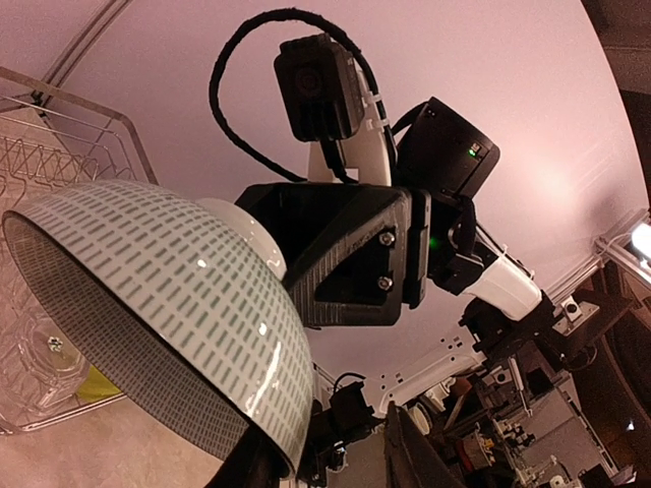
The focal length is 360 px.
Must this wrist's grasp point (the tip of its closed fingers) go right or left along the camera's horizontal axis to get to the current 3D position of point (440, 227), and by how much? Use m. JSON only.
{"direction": "right", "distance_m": 0.085}

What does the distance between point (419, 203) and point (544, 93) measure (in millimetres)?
588

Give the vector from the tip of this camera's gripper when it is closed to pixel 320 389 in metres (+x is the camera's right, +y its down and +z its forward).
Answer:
(-0.013, 0.261, 0.638)

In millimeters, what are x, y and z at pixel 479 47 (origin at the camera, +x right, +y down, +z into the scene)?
(263, -340, 516)

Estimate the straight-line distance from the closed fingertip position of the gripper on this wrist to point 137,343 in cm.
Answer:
7.9

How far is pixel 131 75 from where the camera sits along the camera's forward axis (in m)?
0.50

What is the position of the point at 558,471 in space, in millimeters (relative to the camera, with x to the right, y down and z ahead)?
(2188, 2133, 2412)

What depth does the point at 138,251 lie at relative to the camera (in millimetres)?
63

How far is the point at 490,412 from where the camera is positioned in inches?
116.34

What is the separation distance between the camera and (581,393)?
305.3cm

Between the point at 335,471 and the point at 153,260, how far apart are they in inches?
25.89

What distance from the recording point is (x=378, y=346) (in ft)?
2.56

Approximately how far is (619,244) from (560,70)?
0.41 metres

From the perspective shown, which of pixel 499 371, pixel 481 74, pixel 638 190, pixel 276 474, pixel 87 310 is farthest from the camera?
pixel 499 371

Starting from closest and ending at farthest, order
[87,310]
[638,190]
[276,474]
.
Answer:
[276,474] < [87,310] < [638,190]

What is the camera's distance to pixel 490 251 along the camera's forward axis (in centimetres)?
31.5

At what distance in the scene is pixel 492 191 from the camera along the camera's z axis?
63.3cm

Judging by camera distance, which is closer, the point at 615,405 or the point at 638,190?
the point at 638,190

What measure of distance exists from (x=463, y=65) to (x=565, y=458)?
3838 mm

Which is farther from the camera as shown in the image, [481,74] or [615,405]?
[615,405]

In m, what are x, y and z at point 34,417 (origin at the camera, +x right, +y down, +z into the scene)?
(-0.267, 0.157, 0.224)

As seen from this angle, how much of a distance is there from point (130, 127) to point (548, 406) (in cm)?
399.6

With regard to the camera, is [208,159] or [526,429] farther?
[526,429]

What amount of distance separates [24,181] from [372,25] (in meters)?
0.56

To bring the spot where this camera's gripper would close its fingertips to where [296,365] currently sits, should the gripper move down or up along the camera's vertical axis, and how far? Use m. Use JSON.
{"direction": "up", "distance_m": 0.022}

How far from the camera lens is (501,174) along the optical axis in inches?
24.34

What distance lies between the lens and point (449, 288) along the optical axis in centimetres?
30.5
